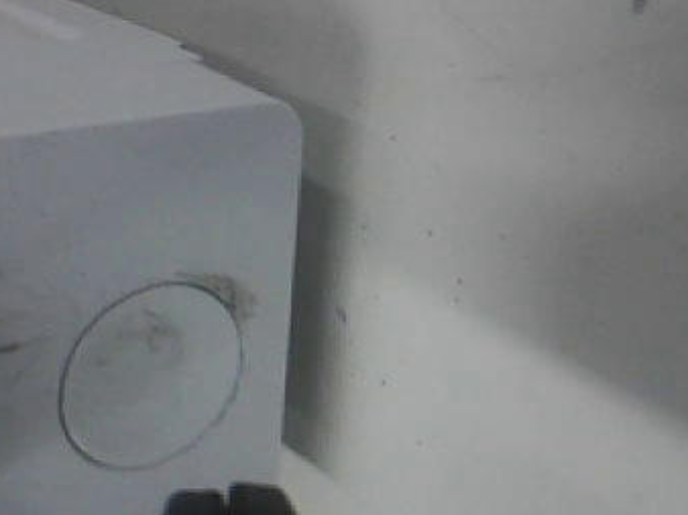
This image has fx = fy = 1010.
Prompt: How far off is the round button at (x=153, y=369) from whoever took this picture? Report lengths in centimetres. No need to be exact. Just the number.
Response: 17

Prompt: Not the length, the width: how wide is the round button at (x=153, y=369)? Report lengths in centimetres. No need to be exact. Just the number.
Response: 3

